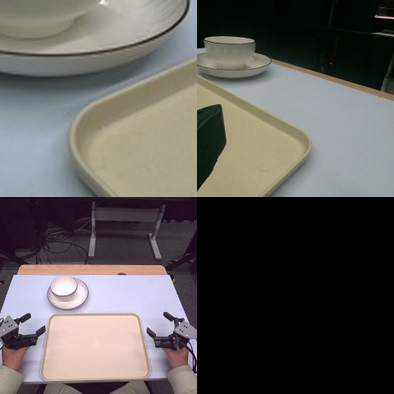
Input: What distance separates pixel <51, 125> from the camera, in centimeters?
Output: 21.5 centimeters.
Input: I need to know: is pixel <55, 91> nearer the camera than pixel <19, 183> is?
Output: No.
Input: Work out whether pixel <93, 81> or pixel <173, 153> is the more distant one.
Output: Pixel <93, 81>.
Input: delta depth pixel <183, 10> vs pixel <85, 145>, in centimeters?
Output: 6.3 centimeters.
Input: how far apart pixel <173, 153> and pixel <85, 145>
(in centimeters)
Output: 4.1 centimeters.
Input: Not the pixel distance, the real one: how far is pixel <183, 10> from pixel <51, 125>, in centimeters?
Output: 11.0 centimeters.
